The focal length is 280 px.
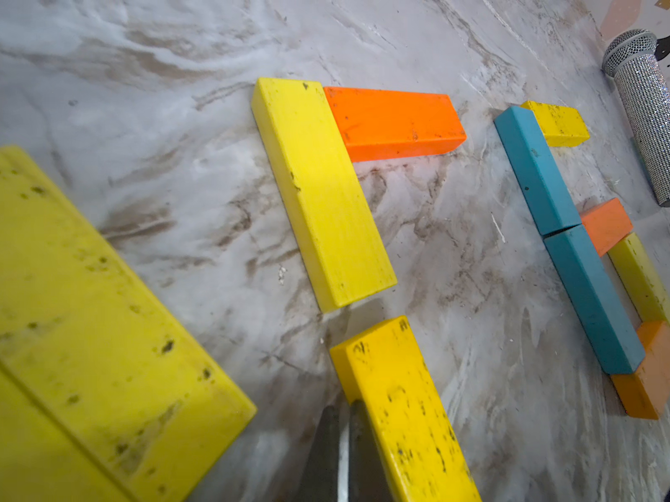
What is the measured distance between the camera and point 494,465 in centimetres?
12.1

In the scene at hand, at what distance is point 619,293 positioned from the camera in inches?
8.94

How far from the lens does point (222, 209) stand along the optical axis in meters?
0.102

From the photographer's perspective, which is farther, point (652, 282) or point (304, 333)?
point (652, 282)

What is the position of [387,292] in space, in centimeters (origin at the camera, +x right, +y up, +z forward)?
(2.3, -1.7, 12.3)

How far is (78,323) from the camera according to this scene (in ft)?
0.221

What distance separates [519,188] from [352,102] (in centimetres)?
14.8

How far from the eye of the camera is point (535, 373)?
152 millimetres

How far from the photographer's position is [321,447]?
2.92 inches

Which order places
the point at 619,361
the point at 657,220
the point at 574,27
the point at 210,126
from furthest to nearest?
the point at 574,27 → the point at 657,220 → the point at 619,361 → the point at 210,126

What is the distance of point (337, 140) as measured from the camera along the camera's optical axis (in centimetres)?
11.8

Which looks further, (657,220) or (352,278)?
(657,220)

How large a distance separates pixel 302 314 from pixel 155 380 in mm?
48

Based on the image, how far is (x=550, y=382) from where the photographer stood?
0.507 ft

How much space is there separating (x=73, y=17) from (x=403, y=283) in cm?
15.4

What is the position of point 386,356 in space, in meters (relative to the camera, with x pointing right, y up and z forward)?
(0.018, -0.034, 0.097)

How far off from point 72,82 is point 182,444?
0.110 metres
